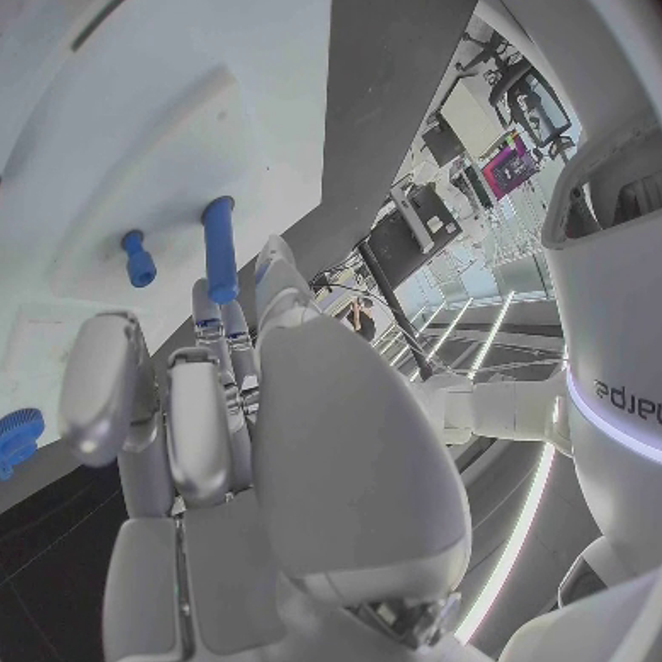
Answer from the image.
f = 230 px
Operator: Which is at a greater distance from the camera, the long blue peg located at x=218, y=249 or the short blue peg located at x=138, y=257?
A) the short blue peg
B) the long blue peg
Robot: B
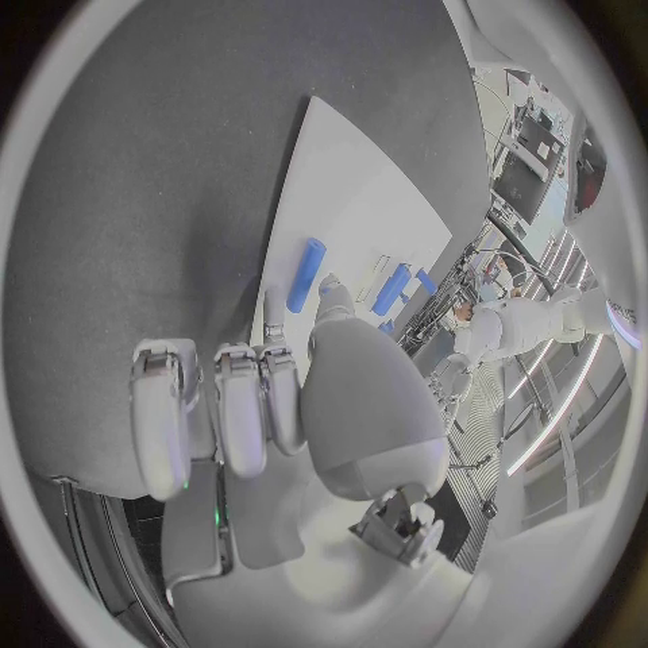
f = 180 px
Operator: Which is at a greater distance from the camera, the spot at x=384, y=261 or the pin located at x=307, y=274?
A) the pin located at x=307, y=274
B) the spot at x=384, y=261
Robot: B
